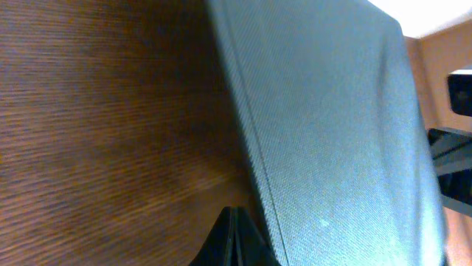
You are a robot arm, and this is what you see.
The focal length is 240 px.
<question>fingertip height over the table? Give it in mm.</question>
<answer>57 millimeters</answer>
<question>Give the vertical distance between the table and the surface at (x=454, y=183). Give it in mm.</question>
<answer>95 millimeters</answer>
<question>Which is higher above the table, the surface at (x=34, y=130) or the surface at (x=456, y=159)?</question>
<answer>The surface at (x=456, y=159)</answer>
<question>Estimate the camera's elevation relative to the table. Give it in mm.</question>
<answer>134 millimeters</answer>
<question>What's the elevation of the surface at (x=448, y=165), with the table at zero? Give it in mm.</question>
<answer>98 millimeters</answer>
